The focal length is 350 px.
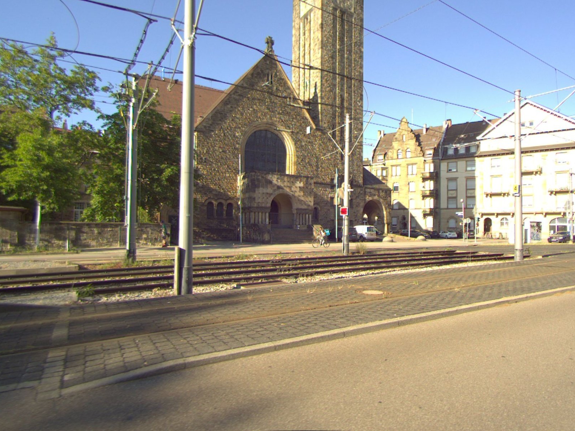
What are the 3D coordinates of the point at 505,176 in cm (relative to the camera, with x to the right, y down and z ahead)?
(4081, -709, 6387)

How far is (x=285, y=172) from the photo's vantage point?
36870 mm

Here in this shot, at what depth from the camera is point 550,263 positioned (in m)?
13.5

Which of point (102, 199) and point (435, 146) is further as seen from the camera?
point (435, 146)

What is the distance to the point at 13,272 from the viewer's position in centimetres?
1166

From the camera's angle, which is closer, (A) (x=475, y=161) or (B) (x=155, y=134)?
(B) (x=155, y=134)

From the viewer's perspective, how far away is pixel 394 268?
13.0 m

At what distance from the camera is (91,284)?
9.96 metres

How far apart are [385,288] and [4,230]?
83.1ft

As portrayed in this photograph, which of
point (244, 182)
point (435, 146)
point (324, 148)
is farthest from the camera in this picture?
point (435, 146)

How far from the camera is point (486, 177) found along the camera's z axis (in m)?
65.8

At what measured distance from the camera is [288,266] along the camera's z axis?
12.9m

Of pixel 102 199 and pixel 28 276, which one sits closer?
pixel 28 276

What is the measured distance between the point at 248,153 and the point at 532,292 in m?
34.8

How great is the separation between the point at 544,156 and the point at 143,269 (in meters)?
70.5

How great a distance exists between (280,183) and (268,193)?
1647 millimetres

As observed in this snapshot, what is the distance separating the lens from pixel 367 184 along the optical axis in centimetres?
4747

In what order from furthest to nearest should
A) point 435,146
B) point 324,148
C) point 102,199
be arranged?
point 435,146
point 324,148
point 102,199

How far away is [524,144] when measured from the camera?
62378 millimetres

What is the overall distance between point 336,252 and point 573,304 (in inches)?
522

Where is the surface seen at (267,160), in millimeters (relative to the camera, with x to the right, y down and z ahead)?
(-2184, -6076, 40839)

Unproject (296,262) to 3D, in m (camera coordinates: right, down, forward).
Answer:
(0.41, 1.92, 14.98)

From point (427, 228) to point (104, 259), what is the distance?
221 ft
